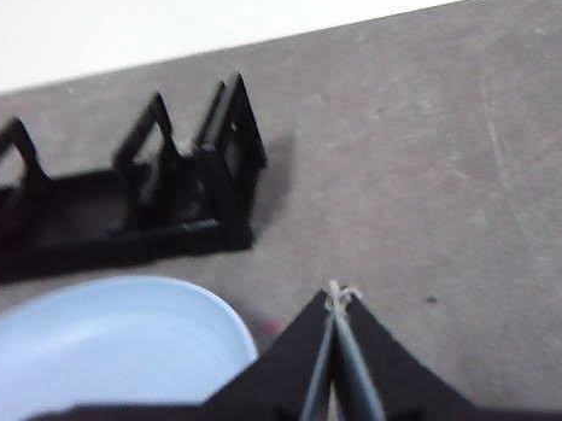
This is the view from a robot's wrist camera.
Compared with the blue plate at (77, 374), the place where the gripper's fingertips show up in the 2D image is higher.
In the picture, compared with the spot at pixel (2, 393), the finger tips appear higher.
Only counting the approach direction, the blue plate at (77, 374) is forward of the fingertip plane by 12.5 centimeters.
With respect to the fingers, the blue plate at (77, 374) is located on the left.
